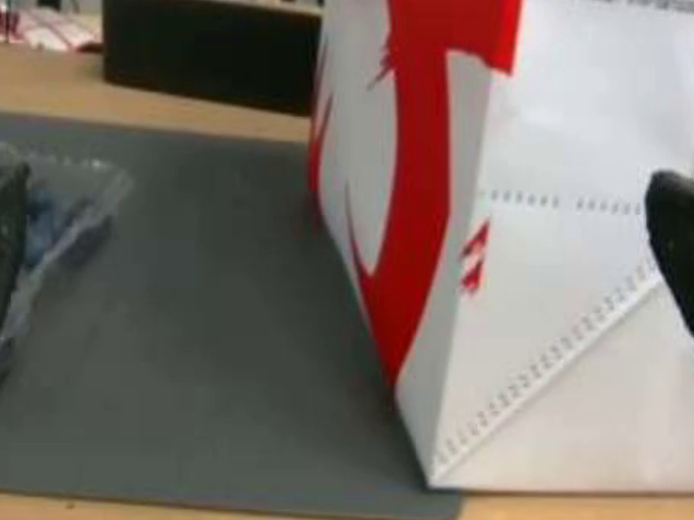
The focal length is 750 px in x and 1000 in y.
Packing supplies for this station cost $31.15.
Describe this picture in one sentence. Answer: A white bag with a bold red design stands on a grey mat on a wooden surface, with a clear plastic bag of bluish items at the left and a black block behind.
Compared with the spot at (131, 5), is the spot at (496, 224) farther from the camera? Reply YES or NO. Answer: NO
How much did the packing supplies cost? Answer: $31.15
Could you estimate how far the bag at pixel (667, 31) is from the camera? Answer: 26.6 centimeters
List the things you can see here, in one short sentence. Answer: There's a white and red bag, a clear plastic bag with bluish contents, a grey mat, a wooden surface, a black block and dark gripper tips.
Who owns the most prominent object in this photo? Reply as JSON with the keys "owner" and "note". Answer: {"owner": null, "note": "The photo can't show who owns it."}
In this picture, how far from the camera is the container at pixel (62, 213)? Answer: 43.1 centimeters
